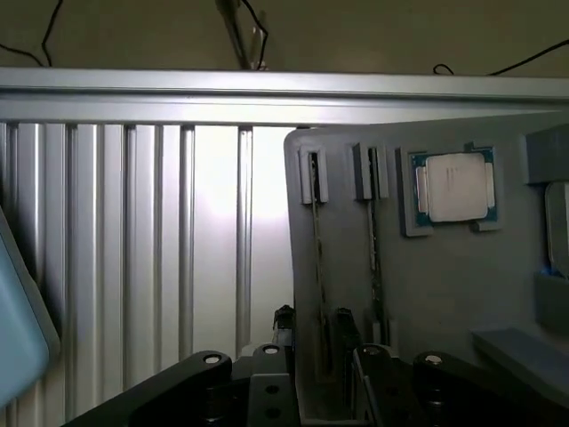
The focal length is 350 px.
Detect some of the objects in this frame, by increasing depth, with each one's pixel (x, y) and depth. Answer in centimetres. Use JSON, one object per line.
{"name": "light blue plastic case", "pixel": [29, 341], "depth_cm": 19.9}
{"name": "gray plastic tray", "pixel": [438, 287], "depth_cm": 22.9}
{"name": "gray metallic device", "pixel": [150, 210], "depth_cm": 23.5}

